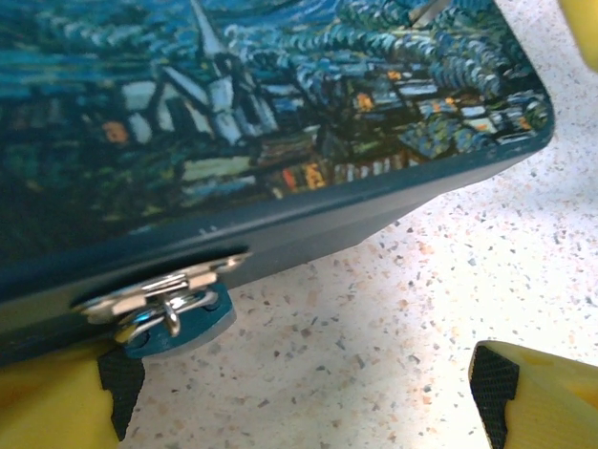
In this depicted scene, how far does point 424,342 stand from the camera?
13.5cm

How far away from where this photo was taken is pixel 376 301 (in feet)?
0.436

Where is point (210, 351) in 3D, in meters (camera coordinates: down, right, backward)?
(0.036, -0.025, -0.107)

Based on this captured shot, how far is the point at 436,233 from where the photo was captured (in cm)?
15.6

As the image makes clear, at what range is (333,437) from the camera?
11.1 centimetres

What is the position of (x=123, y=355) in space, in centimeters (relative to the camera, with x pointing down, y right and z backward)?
(3.0, -4.1, -8.6)

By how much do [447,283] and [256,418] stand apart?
0.089 metres

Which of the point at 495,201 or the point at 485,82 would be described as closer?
the point at 485,82

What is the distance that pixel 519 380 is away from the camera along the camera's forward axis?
0.074 metres

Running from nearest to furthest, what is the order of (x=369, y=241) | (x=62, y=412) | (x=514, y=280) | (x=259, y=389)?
(x=62, y=412) → (x=259, y=389) → (x=369, y=241) → (x=514, y=280)

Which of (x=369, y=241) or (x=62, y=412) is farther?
(x=369, y=241)

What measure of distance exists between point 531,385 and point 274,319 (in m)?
0.070

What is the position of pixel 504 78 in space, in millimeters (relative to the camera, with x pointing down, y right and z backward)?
(-30, 42, -75)

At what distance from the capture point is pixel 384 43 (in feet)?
0.217

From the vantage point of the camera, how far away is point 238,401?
105mm

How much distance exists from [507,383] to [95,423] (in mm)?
86

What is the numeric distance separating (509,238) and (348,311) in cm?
9.5

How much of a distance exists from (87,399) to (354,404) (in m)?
0.077

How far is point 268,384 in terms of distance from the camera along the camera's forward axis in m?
0.109

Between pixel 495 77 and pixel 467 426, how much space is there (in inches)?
4.55

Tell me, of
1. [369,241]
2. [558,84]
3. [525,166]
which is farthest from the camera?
[558,84]

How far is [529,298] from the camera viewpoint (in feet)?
0.534

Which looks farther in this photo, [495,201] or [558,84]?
[558,84]
